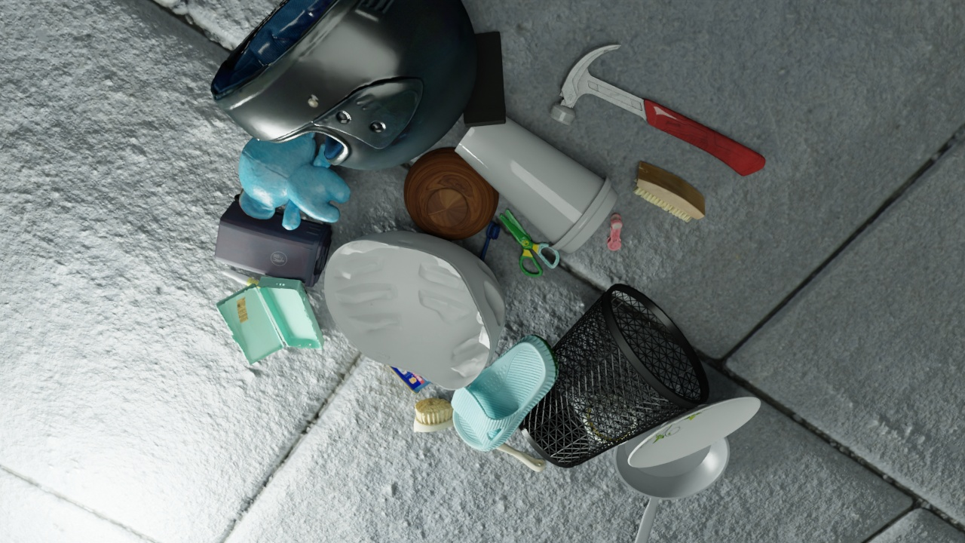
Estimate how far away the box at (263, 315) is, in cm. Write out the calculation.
Edge pixels: (263, 276), (291, 347)
Real size across the line of sight ≈ 12.3 cm
Size in the image = √((291 − 263)² + (347 − 276)²) = 76 px
Focal length ≈ 690 px
Distance = focal length × real size ÷ size in the image = 690 × 12.3 ÷ 76 = 111.7 cm
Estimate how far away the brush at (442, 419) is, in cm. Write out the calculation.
Edge pixels: (413, 419), (545, 463)
Real size across the line of sight ≈ 25.0 cm
Size in the image = √((545 − 413)² + (463 − 419)²) = 139 px
Distance = focal length × real size ÷ size in the image = 690 × 25.0 ÷ 139 = 124.1 cm
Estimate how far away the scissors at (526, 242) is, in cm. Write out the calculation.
Edge pixels: (498, 216), (557, 266)
Real size across the line of sight ≈ 12.2 cm
Size in the image = √((557 − 498)² + (266 − 216)²) = 77 px
Distance = focal length × real size ÷ size in the image = 690 × 12.2 ÷ 77 = 109.3 cm
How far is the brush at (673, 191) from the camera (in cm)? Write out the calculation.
Edge pixels: (636, 174), (705, 211)
Real size across the line of sight ≈ 11.6 cm
Size in the image = √((705 − 636)² + (211 − 174)²) = 78 px
Distance = focal length × real size ÷ size in the image = 690 × 11.6 ÷ 78 = 102.6 cm
